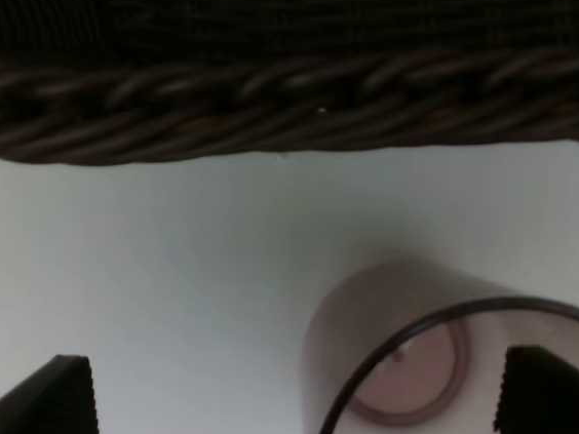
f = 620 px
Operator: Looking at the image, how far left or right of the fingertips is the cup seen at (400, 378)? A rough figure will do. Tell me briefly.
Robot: Roughly 0.04 meters right for the cup seen at (400, 378).
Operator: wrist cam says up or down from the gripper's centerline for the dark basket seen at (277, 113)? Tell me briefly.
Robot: Nudge it up.
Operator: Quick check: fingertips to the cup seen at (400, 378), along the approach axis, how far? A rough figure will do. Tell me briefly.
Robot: 0.07 meters in the pointing direction.
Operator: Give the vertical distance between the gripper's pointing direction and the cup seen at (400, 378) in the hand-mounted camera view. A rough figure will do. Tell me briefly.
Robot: Estimate: 0.05 meters down.
